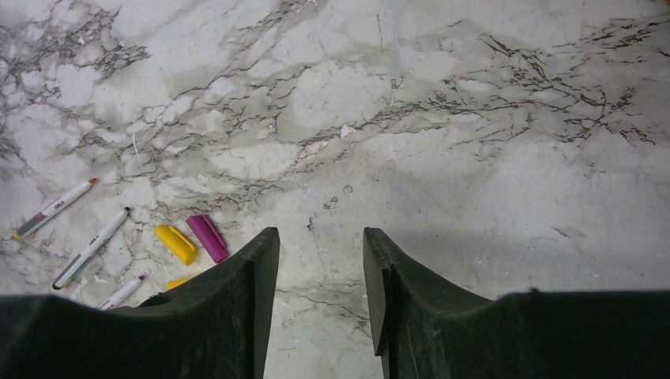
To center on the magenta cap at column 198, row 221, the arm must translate left.
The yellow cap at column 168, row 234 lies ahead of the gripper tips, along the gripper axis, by 0.066 meters.
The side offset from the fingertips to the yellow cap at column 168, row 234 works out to 0.126 meters left.
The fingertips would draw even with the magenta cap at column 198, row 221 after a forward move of 0.067 meters.
